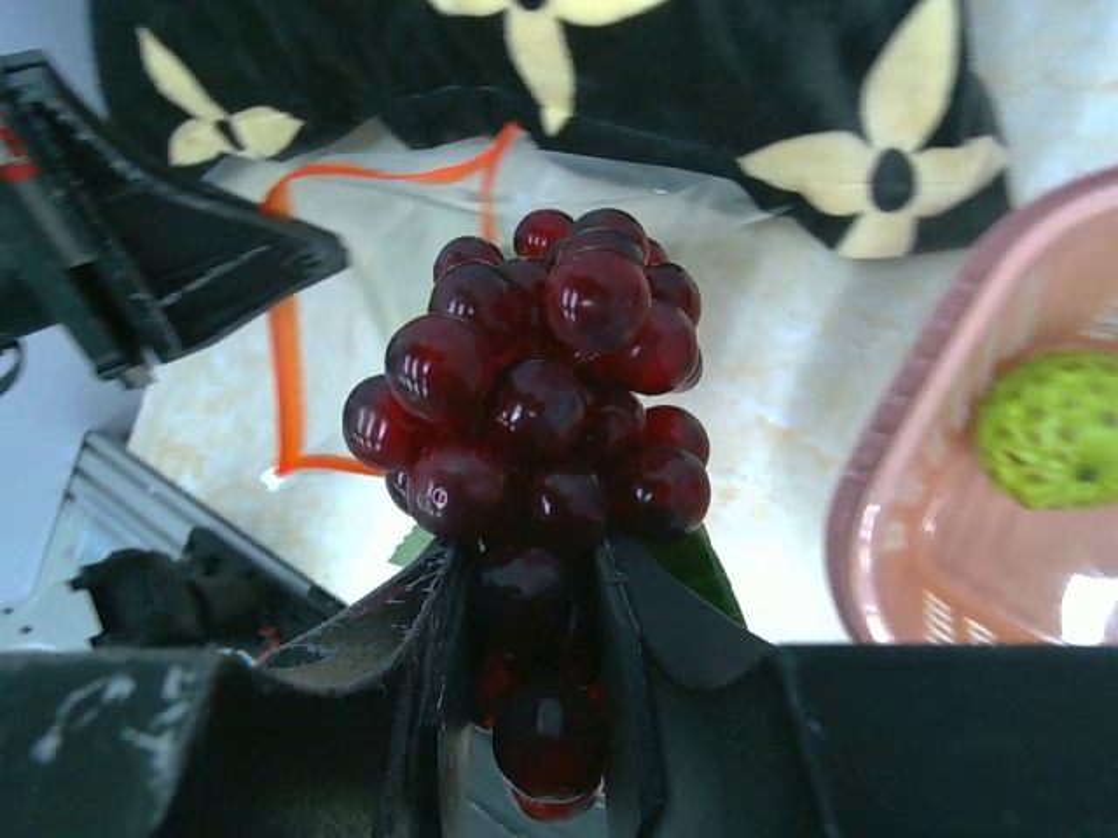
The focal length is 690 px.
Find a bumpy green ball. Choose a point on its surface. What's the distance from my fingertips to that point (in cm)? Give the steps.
Where the fingertips would meet: at (541, 518), depth ≈ 14.9 cm
Bumpy green ball: at (1045, 435), depth ≈ 29.8 cm
Forward = object depth − fingertip depth = 29.8 − 14.9 = 14.9 cm
Right of the fingertips ≈ 21.8 cm
Down from the fingertips ≈ -1.5 cm
Total distance = √(forward² + right² + down²) = √(14.9² + 21.8² + (-1.5)²) = 26.4 cm
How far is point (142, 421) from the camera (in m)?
0.701
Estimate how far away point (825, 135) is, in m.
0.335
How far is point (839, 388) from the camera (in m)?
0.411
